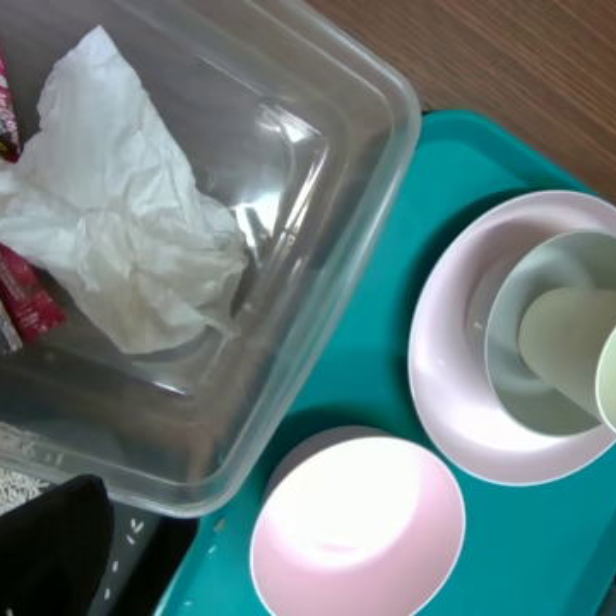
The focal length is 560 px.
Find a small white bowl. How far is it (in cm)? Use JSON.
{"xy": [361, 521], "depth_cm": 33.9}
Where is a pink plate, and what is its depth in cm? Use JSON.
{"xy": [509, 456], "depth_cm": 36.4}
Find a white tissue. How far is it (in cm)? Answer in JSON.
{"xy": [98, 207], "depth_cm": 24.1}
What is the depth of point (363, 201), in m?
0.216
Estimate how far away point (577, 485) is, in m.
0.401
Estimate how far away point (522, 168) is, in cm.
33.0
